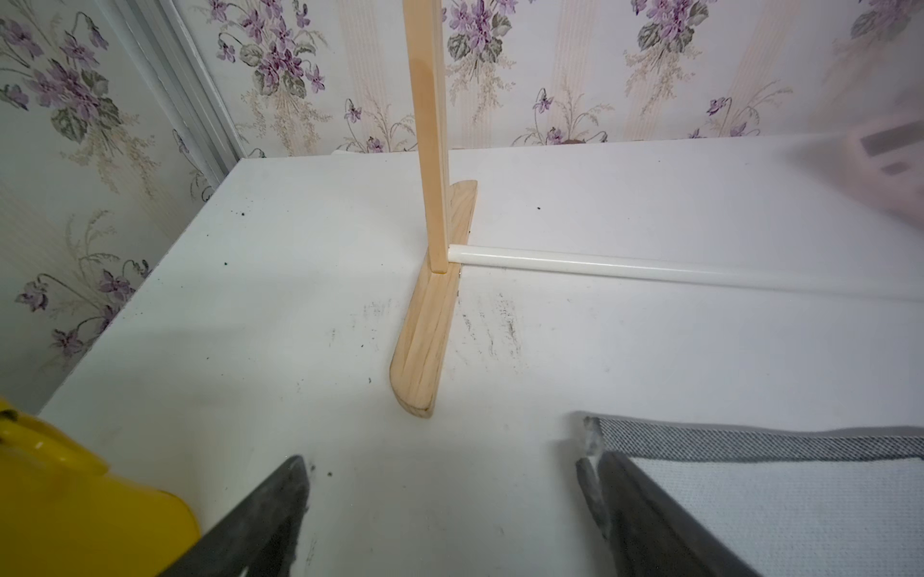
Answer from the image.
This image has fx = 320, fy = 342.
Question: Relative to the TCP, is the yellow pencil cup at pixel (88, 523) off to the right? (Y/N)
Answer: N

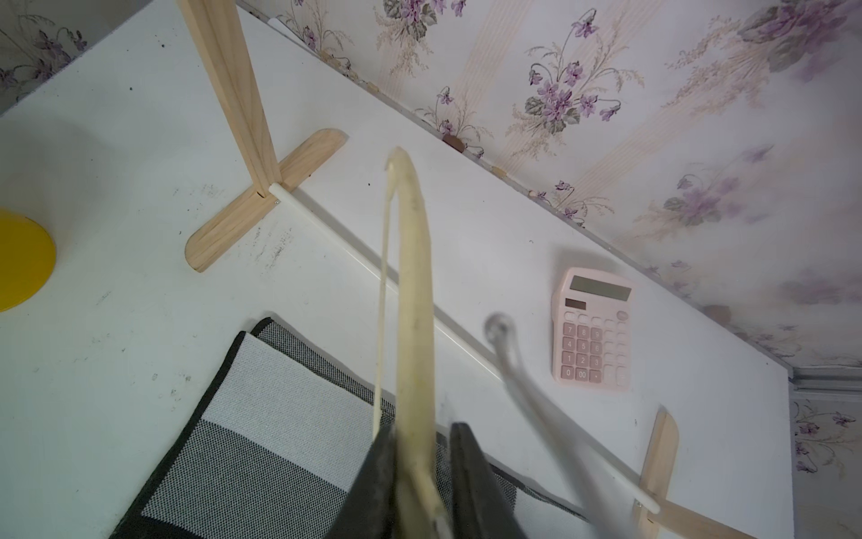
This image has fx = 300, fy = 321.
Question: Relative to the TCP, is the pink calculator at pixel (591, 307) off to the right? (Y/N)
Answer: Y

